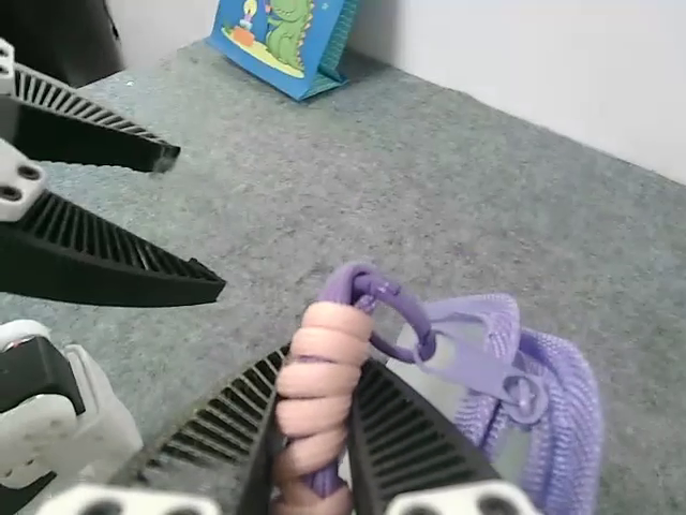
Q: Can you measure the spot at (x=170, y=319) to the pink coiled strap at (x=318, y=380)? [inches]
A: Close to 12.0 inches.
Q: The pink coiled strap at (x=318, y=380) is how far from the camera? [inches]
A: 4.0 inches or so.
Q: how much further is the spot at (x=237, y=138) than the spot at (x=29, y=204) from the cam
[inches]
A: 15.6 inches more distance.
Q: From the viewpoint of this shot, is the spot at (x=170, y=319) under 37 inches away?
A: Yes.
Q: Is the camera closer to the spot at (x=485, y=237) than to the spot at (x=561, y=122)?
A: Yes.
